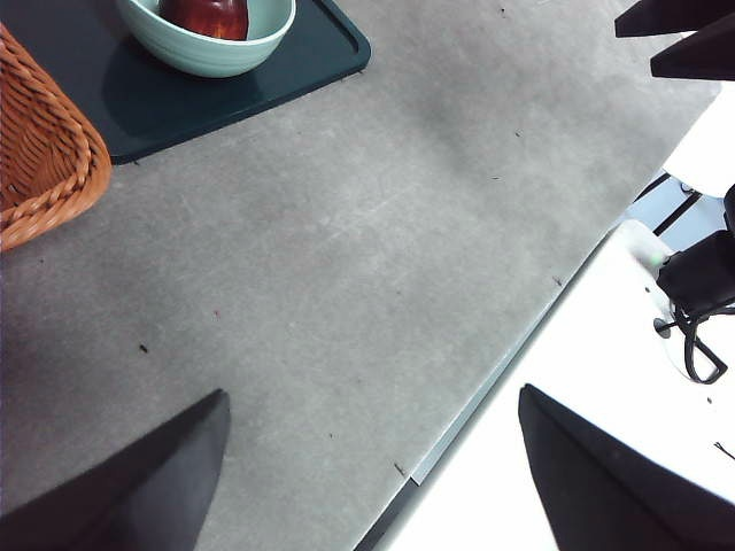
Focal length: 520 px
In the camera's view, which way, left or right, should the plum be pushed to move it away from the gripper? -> left
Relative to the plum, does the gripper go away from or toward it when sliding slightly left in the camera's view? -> toward
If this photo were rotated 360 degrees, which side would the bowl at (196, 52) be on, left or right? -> left
